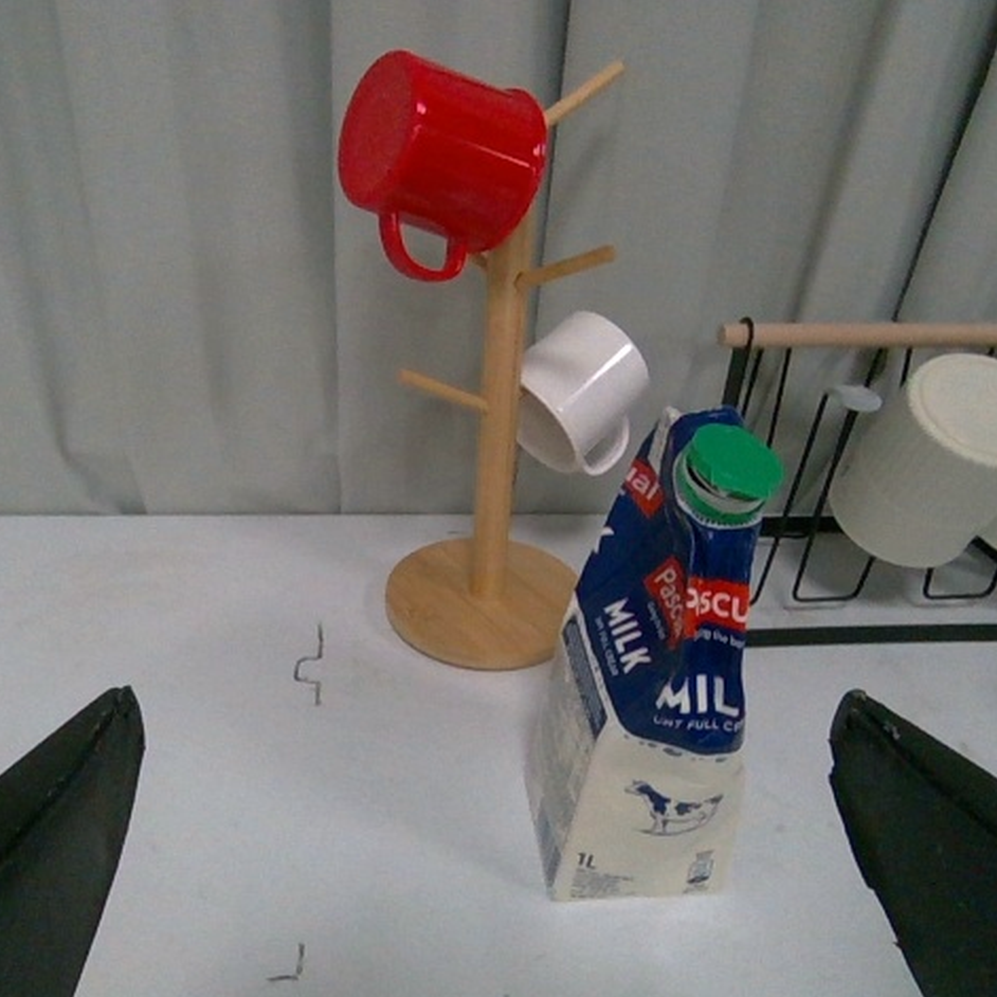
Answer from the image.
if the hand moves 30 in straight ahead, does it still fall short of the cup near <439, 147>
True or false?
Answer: False
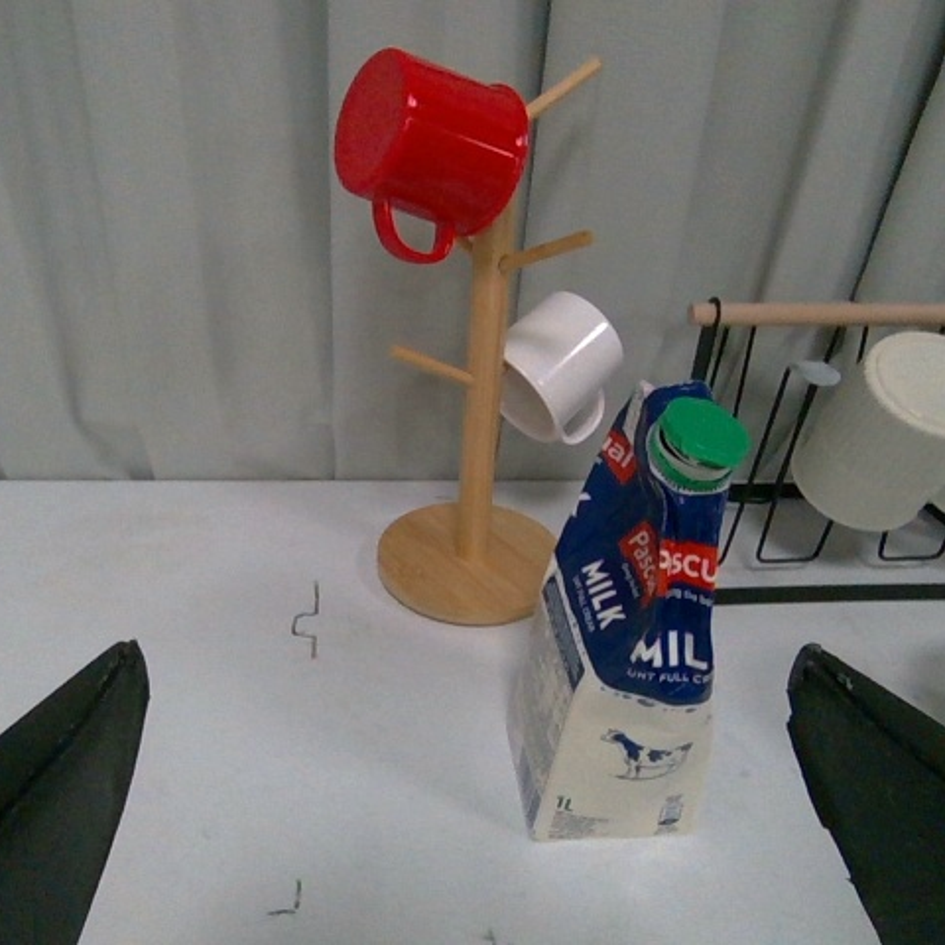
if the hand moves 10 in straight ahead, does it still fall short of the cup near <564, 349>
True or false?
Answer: True
